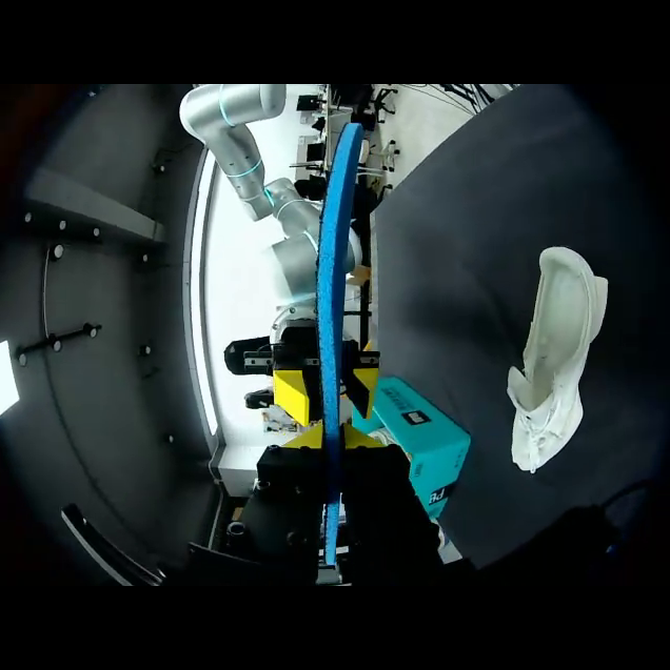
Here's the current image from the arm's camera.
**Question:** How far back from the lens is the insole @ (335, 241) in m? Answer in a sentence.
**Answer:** That's 0.07 metres.

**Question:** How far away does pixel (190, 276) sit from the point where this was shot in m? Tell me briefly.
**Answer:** Depth: 2.45 metres.

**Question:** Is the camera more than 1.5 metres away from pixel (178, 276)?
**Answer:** yep

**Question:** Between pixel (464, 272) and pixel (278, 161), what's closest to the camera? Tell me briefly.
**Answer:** Pixel (464, 272), I think.

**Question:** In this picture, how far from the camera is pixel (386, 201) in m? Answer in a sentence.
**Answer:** Pixel (386, 201) sits about 0.73 metres away.

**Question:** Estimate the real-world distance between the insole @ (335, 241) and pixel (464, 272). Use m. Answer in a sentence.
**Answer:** I'd say 0.44 metres.

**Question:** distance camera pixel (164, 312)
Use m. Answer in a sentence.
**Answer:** Its depth is about 2.45 metres.

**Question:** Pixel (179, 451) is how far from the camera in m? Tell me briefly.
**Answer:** Close to 2.65 metres.

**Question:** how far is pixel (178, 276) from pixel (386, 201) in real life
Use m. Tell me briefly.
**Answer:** Around 2.91 metres.

